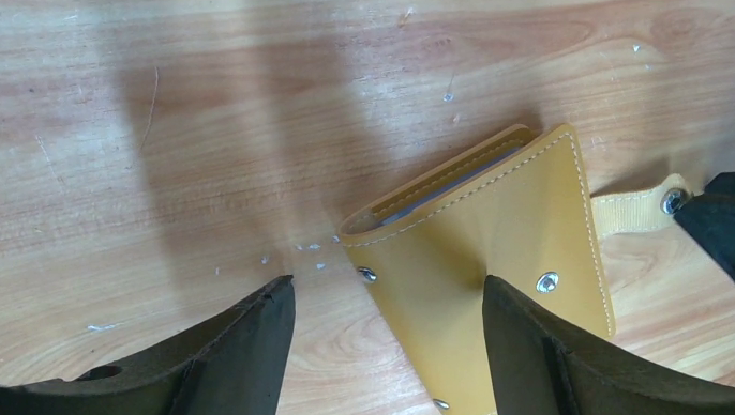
Prompt: Tell me the distance between the camera and point (650, 208).
Response: Point (650, 208) sits about 7.1 inches away.

Prompt: Estimate the camera's range to point (534, 0).
Response: 5.4 inches from the camera.

Prompt: Which object has the greater depth, point (297, 323) or point (203, 142)?
Response: Point (297, 323) lies farther out.

Prompt: Which object has the greater depth, point (582, 396) or point (122, 342)?
Response: Point (122, 342) sits farther back.

Prompt: How far does the camera sit from point (426, 369)?
Response: Roughly 6.5 inches from the viewpoint.

